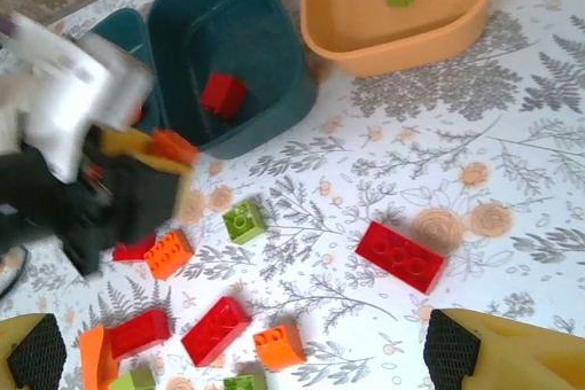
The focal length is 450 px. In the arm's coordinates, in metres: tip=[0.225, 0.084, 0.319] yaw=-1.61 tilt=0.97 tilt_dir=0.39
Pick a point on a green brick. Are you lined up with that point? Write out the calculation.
Green brick: pixel (242, 219)
Going straight down, the gripper lands at: (453, 345)
Gap right in the picture: about -0.172 m
Gap up in the picture: about 0.122 m
Picture right, in the arm's axes = (cos(yaw), sin(yaw)) = (cos(-1.61), sin(-1.61)) = (-0.039, -0.999)
Picture up, in the arm's axes = (-sin(yaw), cos(yaw)) = (0.999, -0.039)
Move = gap right * picture right + gap up * picture up = -0.172 * (-0.039, -0.999) + 0.122 * (0.999, -0.039) = (0.129, 0.167) m
New position = tip + move = (0.225, 0.084) + (0.129, 0.167) = (0.354, 0.251) m
Length of the move = sqrt(0.129^2 + 0.167^2) = 0.211 m
Lined up (within 0.02 m)? 0.211 >= 0.02, so no
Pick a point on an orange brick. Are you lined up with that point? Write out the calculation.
Orange brick: pixel (278, 345)
Going straight down, the gripper lands at: (453, 345)
Gap right in the picture: about -0.133 m
Gap up in the picture: about 0.004 m
Picture right, in the arm's axes = (cos(yaw), sin(yaw)) = (cos(-1.61), sin(-1.61)) = (-0.039, -0.999)
Picture up, in the arm's axes = (-sin(yaw), cos(yaw)) = (0.999, -0.039)
Move = gap right * picture right + gap up * picture up = -0.133 * (-0.039, -0.999) + 0.004 * (0.999, -0.039) = (0.009, 0.133) m
New position = tip + move = (0.225, 0.084) + (0.009, 0.133) = (0.234, 0.217) m
Length of the move = sqrt(0.009^2 + 0.133^2) = 0.133 m
Lined up (within 0.02 m)? 0.133 >= 0.02, so no
